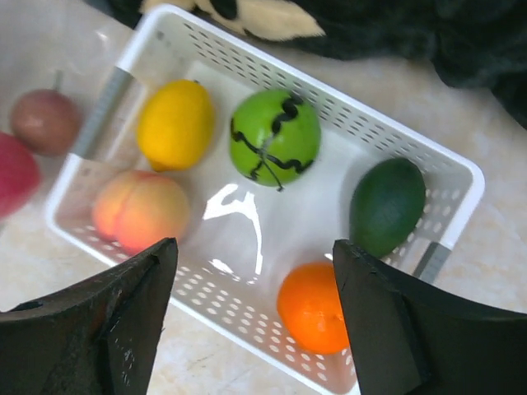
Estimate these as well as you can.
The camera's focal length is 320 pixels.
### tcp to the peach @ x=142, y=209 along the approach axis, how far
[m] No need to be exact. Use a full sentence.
In the gripper's forward direction, the gap from the tips to the peach @ x=142, y=209 measures 0.08 meters.

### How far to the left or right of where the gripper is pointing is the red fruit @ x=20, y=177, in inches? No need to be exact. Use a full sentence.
The left/right gap between the gripper fingers and the red fruit @ x=20, y=177 measures 8 inches to the left.

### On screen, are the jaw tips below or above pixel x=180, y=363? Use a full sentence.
In the image, the jaw tips are above pixel x=180, y=363.

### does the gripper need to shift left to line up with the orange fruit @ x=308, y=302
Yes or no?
no

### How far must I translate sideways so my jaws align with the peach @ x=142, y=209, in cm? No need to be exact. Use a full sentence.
For the fingers to line up with the peach @ x=142, y=209, the hand should shift 10 centimeters to the left.

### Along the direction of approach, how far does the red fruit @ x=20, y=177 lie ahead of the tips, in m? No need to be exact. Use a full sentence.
The axial distance from the jaws to the red fruit @ x=20, y=177 is 0.11 meters.

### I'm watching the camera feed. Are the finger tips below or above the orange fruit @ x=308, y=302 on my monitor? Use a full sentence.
In the image, the finger tips are above the orange fruit @ x=308, y=302.

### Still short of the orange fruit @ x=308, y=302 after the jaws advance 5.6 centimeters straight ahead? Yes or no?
no

